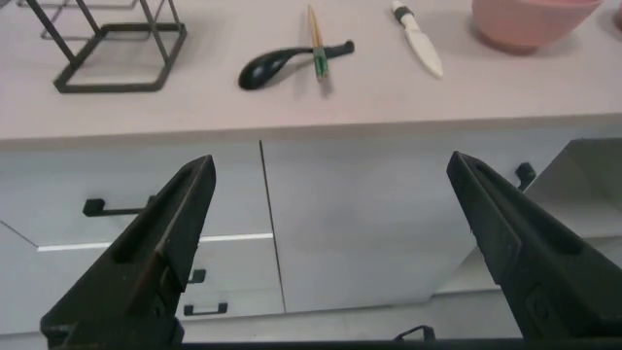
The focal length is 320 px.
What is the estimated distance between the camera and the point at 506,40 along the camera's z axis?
1.348 ft

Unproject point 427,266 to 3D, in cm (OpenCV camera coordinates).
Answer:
(26.0, 19.5, 70.1)

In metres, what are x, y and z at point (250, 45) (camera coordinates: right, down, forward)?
(-0.080, -0.180, 0.424)

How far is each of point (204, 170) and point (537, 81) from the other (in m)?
0.43

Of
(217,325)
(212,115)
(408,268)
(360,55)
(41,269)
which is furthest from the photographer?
(217,325)

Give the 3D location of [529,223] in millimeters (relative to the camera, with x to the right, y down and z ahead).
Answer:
(63, 13, 90)

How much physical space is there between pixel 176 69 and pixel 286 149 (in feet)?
0.55

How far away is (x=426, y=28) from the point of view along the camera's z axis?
1.572 ft

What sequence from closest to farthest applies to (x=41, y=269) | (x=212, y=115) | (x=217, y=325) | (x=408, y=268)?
(x=212, y=115) < (x=41, y=269) < (x=408, y=268) < (x=217, y=325)

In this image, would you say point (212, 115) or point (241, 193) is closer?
point (212, 115)

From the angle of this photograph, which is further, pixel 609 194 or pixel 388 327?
pixel 388 327

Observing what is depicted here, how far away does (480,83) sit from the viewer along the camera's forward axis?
377 mm

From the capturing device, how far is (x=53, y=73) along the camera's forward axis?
0.37 m

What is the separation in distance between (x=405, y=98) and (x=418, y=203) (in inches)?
7.67

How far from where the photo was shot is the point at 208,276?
62.8 cm

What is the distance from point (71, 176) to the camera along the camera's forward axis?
371mm

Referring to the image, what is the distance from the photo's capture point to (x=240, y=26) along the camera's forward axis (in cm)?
46.3

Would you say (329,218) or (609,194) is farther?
(609,194)

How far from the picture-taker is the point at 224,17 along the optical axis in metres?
0.48

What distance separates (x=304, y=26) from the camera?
18.34 inches

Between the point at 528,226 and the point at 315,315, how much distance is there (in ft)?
3.15

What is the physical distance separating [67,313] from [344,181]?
368mm

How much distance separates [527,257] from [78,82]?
1.463ft
